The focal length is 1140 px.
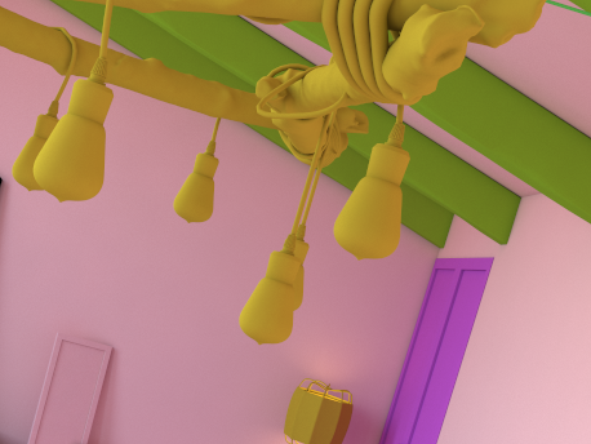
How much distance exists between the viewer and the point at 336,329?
8333mm

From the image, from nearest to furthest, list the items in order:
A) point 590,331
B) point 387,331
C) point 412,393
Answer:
point 590,331, point 412,393, point 387,331

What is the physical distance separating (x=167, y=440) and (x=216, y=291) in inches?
45.1

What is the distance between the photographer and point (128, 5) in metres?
1.72

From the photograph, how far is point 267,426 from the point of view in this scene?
326 inches

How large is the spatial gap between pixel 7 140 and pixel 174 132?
1.19 meters

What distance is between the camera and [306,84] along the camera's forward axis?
80.6 inches

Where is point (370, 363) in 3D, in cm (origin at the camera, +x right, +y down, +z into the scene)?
(55, 104, 835)

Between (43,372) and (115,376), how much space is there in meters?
0.52

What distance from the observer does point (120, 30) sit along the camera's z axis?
8.15m

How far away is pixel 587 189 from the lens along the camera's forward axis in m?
4.73

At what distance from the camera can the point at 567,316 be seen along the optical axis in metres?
5.11

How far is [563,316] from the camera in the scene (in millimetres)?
5159

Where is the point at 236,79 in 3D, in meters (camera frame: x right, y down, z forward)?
(-0.42, -1.00, 8.20)

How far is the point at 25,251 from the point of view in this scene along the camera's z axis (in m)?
8.18

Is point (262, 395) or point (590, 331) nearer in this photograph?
point (590, 331)

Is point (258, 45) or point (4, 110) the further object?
point (4, 110)

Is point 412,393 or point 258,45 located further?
point 412,393

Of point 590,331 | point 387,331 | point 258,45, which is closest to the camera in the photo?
point 590,331

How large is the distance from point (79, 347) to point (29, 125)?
1.62 metres

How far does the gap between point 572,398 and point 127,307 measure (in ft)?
13.9

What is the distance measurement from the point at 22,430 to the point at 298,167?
9.04 feet

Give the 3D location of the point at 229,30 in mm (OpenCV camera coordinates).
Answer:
(-371, -1060, 6469)
